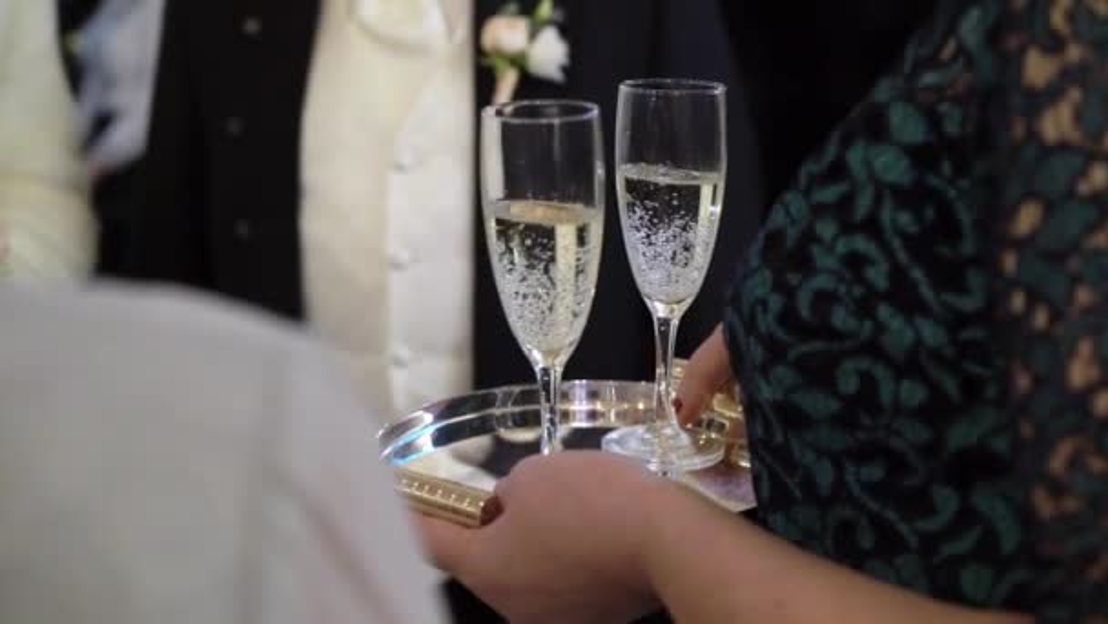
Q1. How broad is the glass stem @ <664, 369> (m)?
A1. 0.01

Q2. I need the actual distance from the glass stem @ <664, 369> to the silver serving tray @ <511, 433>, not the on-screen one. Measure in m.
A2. 0.11

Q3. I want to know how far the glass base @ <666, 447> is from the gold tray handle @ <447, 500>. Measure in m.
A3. 0.18

